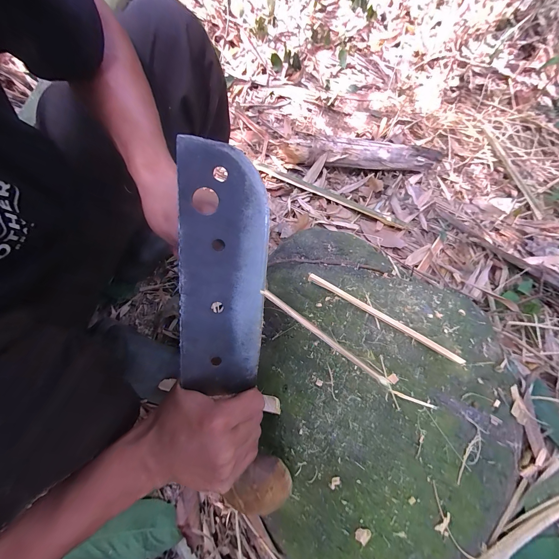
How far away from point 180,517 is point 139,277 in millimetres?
463

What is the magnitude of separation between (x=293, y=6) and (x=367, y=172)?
1085 mm

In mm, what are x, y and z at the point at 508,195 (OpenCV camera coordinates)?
(778, -285, 919)

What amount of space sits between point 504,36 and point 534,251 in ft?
3.307

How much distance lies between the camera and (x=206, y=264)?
220mm

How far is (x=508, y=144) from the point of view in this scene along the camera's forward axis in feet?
3.287

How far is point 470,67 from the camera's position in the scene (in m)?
1.129

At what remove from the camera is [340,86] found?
113.4 cm

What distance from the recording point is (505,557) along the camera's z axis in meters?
0.322

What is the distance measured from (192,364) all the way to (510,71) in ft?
5.565

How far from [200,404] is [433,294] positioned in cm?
35.2

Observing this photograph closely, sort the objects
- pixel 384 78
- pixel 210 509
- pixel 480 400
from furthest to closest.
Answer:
pixel 384 78, pixel 210 509, pixel 480 400

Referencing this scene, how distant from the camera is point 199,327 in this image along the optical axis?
0.765 feet

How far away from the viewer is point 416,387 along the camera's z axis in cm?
33.8

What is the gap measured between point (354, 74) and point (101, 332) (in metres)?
1.341

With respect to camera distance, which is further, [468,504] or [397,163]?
[397,163]

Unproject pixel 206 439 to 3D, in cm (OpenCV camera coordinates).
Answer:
(-5.9, 12.8, 21.6)

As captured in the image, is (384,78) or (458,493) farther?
(384,78)

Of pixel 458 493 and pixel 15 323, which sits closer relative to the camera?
pixel 15 323

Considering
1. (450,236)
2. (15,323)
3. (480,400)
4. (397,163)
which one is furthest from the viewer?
(397,163)

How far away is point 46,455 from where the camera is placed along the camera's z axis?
0.628 feet

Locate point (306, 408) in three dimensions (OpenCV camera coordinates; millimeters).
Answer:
(34, 166, 347)

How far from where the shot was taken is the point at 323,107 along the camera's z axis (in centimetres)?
105.0
